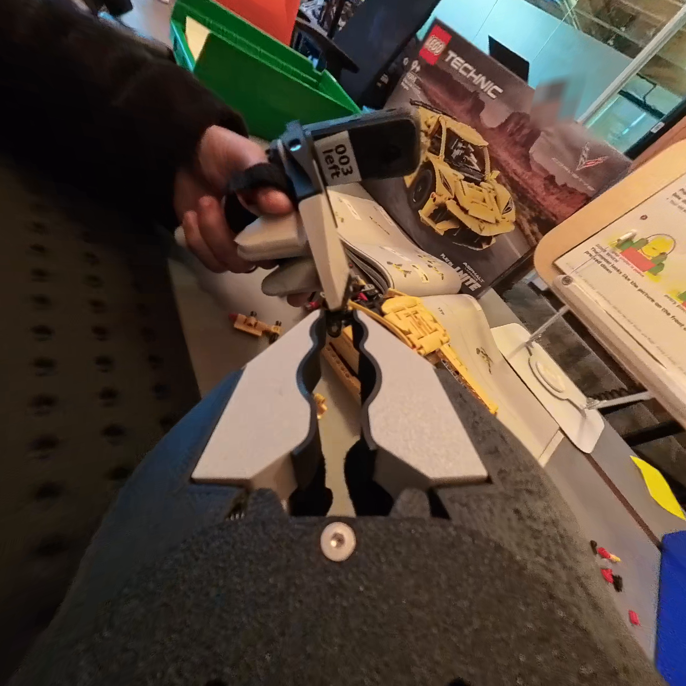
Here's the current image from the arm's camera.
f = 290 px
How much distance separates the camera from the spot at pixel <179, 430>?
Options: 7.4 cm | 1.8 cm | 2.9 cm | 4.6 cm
7.4 cm

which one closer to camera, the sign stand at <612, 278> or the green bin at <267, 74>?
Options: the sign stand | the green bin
the sign stand

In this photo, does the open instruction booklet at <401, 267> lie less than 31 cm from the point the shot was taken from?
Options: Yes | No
No

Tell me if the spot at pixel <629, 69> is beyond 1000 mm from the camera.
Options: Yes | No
Yes

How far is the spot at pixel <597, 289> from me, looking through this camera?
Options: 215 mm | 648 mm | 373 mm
373 mm

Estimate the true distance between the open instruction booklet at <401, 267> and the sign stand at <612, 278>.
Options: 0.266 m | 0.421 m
0.266 m

